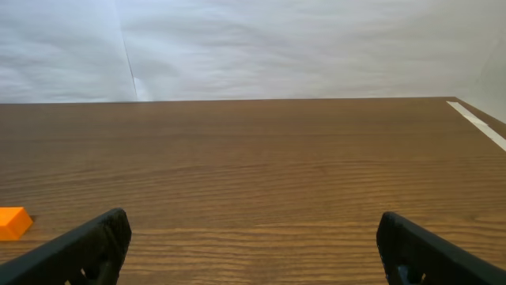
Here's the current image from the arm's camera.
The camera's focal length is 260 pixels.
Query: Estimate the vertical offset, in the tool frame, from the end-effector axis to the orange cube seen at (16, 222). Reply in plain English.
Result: Go 0.142 m down.
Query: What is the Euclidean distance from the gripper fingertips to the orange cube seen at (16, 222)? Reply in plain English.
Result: 0.336 m in a straight line.
